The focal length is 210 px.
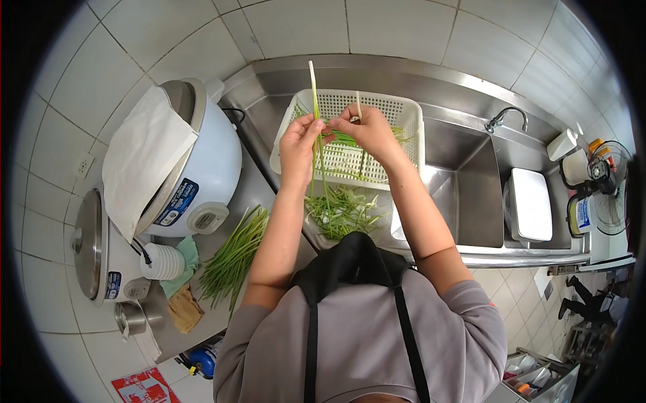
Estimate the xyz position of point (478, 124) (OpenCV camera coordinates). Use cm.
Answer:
(58.2, -31.3, 58.5)

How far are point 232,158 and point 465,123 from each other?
2.632 feet

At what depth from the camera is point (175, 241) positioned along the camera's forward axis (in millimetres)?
566

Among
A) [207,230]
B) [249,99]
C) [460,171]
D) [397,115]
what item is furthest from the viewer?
[460,171]

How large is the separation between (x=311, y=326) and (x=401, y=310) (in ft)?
0.36

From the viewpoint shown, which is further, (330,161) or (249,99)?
(249,99)

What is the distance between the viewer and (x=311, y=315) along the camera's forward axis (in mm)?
230

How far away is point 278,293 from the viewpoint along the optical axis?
33.8cm

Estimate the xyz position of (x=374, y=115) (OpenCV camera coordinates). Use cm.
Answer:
(6.9, -13.1, 27.1)

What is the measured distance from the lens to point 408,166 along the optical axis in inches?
11.20

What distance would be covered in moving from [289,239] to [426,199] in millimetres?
238

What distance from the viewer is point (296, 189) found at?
1.050 ft

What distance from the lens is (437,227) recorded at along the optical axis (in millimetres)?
319

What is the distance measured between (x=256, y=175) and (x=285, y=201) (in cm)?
42.2

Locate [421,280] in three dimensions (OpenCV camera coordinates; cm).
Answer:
(13.2, 10.3, 25.2)

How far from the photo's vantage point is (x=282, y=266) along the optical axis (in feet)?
1.13

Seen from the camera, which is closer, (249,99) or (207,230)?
(207,230)

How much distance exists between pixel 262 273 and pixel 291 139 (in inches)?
9.17

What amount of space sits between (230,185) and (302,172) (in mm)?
310

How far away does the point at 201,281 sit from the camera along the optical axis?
514 millimetres

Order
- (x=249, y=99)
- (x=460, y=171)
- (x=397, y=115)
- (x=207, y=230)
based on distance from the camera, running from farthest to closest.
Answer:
(x=460, y=171), (x=249, y=99), (x=397, y=115), (x=207, y=230)

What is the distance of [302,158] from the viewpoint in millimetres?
303
